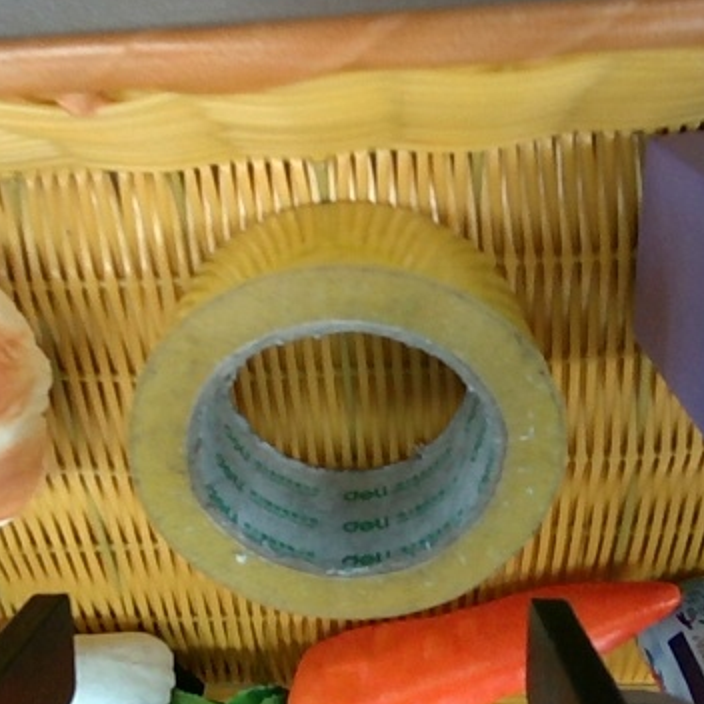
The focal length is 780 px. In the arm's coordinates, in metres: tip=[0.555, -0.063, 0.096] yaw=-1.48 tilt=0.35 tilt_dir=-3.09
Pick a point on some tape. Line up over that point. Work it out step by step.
Tape: pixel (335, 543)
Where the gripper would land: (318, 416)
Offset right in the image ≈ 0.005 m
Offset up in the image ≈ -0.023 m
Image right, in the arm's axes = (cos(yaw), sin(yaw)) = (cos(-1.48), sin(-1.48)) = (0.091, -0.996)
Image up, in the arm's axes = (-sin(yaw), cos(yaw)) = (0.996, 0.091)
Move = offset right * image right + offset up * image up = 0.005 * (0.091, -0.996) + (-0.023) * (0.996, 0.091) = (-0.022, -0.007) m
New position = tip + move = (0.555, -0.063) + (-0.022, -0.007) = (0.533, -0.070) m
Length of the move = sqrt((-0.022)^2 + (-0.007)^2) = 0.023 m
Lined up already (within 0.02 m)? 0.023 >= 0.02, so no
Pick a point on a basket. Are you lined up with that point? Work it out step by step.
Basket: pixel (95, 197)
Where the gripper would land: (318, 416)
Offset right in the image ≈ -0.062 m
Offset up in the image ≈ 0.074 m
Image right, in the arm's axes = (cos(yaw), sin(yaw)) = (cos(-1.48), sin(-1.48)) = (0.091, -0.996)
Image up, in the arm's axes = (-sin(yaw), cos(yaw)) = (0.996, 0.091)
Move = offset right * image right + offset up * image up = -0.062 * (0.091, -0.996) + 0.074 * (0.996, 0.091) = (0.068, 0.068) m
New position = tip + move = (0.555, -0.063) + (0.068, 0.068) = (0.623, 0.005) m
Length of the move = sqrt(0.068^2 + 0.068^2) = 0.096 m
Lined up (within 0.02 m)? 0.096 >= 0.02, so no
